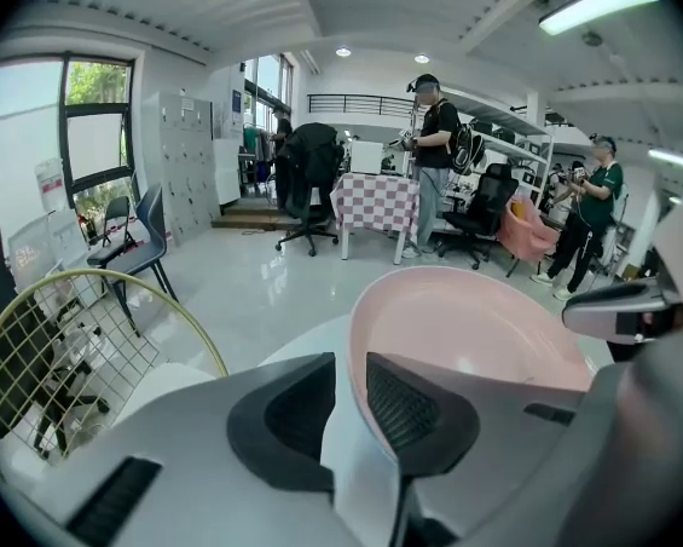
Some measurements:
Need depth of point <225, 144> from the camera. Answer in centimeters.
215.5 cm

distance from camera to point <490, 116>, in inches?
57.4 in

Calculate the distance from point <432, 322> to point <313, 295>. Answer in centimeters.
112.8 cm

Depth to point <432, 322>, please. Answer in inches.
6.6 in

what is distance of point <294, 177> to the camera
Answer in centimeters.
134.3 cm

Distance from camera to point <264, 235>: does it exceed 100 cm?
yep

